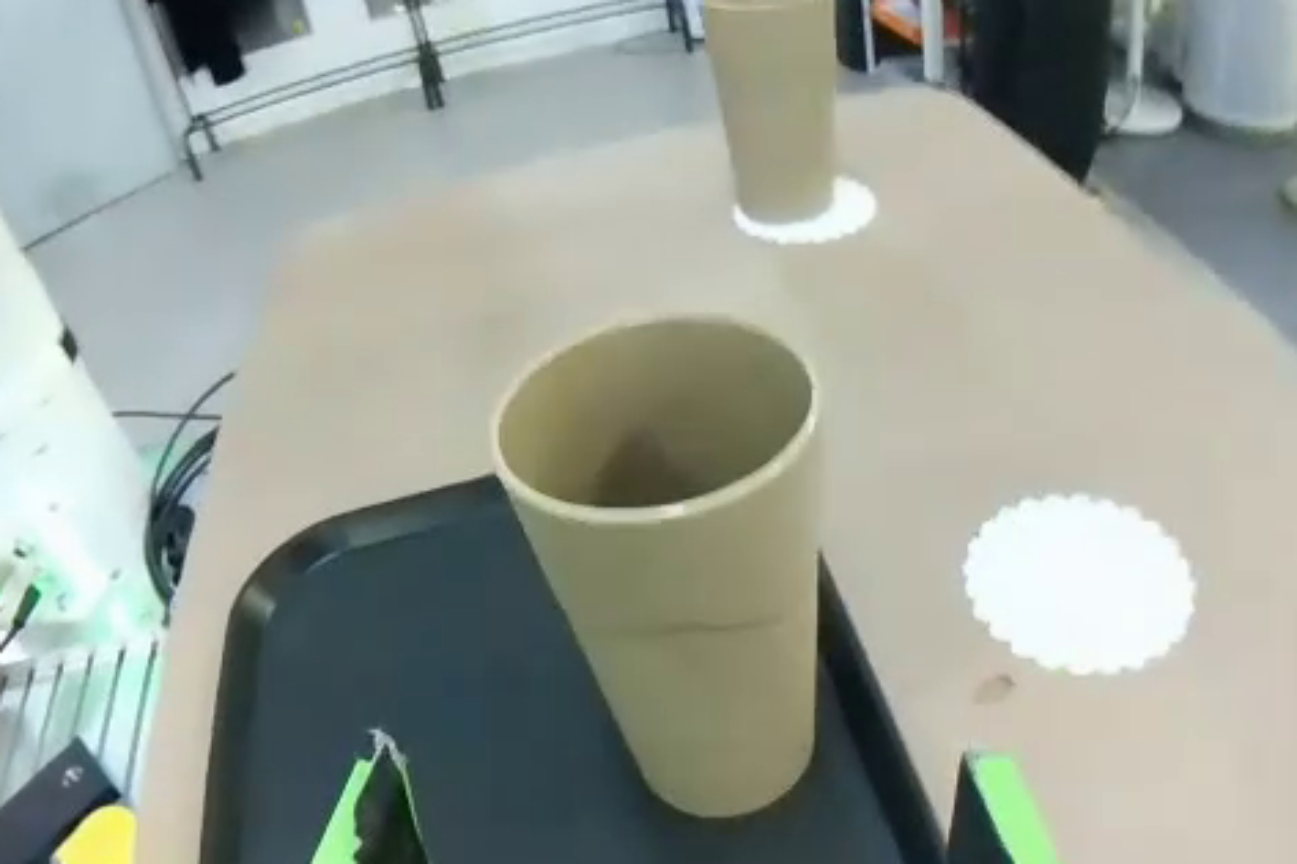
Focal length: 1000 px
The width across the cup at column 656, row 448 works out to 7.1 cm.
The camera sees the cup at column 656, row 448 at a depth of 29.7 cm.
